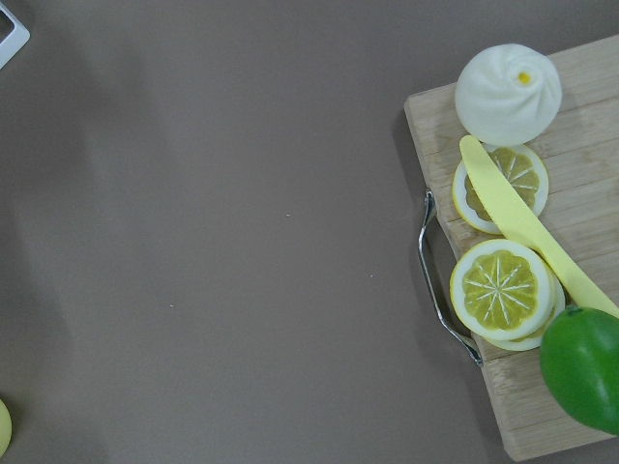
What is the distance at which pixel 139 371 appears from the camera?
12.08 inches

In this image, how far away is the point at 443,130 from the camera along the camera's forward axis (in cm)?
28.8

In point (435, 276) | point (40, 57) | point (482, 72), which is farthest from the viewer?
point (40, 57)

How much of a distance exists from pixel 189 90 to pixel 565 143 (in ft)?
0.827

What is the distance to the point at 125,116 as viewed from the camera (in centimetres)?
31.7

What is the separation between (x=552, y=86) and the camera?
253mm

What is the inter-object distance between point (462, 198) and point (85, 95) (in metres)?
0.269

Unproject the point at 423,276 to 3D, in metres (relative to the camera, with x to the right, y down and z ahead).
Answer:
(0.075, 0.028, 0.298)

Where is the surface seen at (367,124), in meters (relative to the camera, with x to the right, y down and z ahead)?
(0.039, -0.075, 0.305)

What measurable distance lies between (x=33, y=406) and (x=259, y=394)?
0.159 metres

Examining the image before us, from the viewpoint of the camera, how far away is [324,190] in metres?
0.305

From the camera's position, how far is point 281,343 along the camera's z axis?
0.302m

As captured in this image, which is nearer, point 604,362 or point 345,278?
point 604,362

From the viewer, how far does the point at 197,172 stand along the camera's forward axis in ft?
1.023

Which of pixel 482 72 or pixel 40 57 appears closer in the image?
pixel 482 72

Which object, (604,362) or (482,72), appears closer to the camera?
(604,362)

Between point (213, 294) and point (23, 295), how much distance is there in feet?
0.445

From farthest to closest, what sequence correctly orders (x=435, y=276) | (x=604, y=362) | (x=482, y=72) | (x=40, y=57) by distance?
(x=40, y=57) > (x=435, y=276) > (x=482, y=72) > (x=604, y=362)

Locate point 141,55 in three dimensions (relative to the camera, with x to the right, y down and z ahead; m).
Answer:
(-0.119, -0.127, 0.319)

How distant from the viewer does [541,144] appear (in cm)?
28.6

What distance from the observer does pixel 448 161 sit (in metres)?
0.287

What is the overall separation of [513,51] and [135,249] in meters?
0.268

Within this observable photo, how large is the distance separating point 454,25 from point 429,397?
249mm
